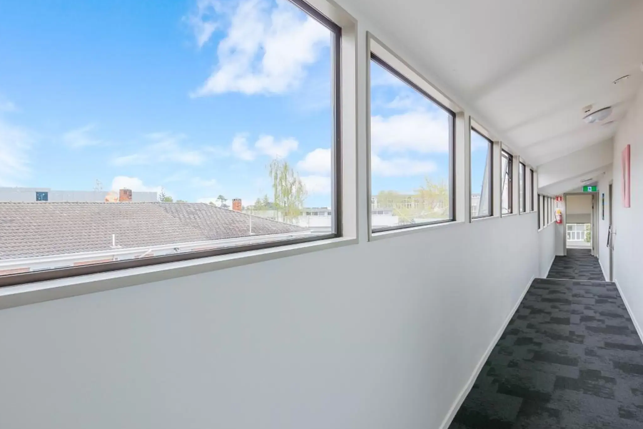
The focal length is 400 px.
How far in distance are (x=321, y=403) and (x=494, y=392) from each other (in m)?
2.20

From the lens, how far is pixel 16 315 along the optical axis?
68 cm

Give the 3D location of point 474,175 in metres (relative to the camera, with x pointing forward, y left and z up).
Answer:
(3.70, -1.43, 0.36)

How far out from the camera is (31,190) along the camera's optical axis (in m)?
0.82

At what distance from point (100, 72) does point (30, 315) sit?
1.76ft

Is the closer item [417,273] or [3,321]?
[3,321]

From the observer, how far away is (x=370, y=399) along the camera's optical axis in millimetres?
1725

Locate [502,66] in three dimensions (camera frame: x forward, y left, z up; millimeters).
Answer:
(2571, -1174, 956)

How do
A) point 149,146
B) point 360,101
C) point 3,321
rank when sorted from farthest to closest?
point 360,101
point 149,146
point 3,321

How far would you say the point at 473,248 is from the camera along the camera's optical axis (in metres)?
3.42

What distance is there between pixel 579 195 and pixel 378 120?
712 inches

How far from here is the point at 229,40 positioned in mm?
1205

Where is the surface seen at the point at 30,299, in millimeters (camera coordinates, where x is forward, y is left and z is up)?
(690, 493, -145)

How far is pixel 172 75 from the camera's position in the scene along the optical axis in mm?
1068

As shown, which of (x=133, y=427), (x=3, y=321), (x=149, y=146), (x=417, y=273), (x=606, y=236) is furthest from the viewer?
(x=606, y=236)

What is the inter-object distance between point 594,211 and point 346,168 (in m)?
14.8

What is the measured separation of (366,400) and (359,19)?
160 centimetres

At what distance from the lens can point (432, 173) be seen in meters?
2.83

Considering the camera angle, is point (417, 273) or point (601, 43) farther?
point (601, 43)

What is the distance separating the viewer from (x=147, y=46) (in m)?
1.01

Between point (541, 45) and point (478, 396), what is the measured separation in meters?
2.46

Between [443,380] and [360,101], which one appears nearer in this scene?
[360,101]

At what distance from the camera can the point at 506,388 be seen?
308 centimetres
